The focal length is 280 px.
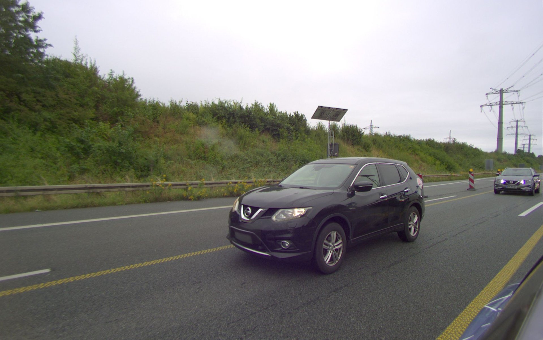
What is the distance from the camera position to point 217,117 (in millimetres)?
25927

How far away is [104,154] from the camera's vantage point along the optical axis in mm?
14905

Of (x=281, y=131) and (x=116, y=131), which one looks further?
(x=281, y=131)

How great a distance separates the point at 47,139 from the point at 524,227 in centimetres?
1911

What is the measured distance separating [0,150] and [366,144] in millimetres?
37521

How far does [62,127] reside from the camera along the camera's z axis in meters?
15.6

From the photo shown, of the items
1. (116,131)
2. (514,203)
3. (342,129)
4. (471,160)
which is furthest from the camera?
(471,160)

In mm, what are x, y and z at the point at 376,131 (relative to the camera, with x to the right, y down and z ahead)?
(19249, -5965, 49650)

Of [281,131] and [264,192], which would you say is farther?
[281,131]

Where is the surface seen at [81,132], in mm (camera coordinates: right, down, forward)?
(-9207, -1623, 13872)

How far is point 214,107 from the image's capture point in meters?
25.4

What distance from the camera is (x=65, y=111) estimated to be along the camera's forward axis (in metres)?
15.8

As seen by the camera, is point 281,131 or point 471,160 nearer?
point 281,131

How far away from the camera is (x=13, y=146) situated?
1248 centimetres

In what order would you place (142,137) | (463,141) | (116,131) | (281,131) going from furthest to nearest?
(463,141) > (281,131) > (142,137) > (116,131)

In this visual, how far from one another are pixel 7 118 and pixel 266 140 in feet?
59.9

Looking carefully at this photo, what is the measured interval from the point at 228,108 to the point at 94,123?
11.1m

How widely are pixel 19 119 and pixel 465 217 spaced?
20.4 meters

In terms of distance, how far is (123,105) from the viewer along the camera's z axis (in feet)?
62.1

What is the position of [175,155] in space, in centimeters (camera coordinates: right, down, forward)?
(-596, -71, 1809)

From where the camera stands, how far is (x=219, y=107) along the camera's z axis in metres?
25.7

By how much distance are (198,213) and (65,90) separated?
43.8 feet

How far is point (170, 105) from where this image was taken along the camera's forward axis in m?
23.0
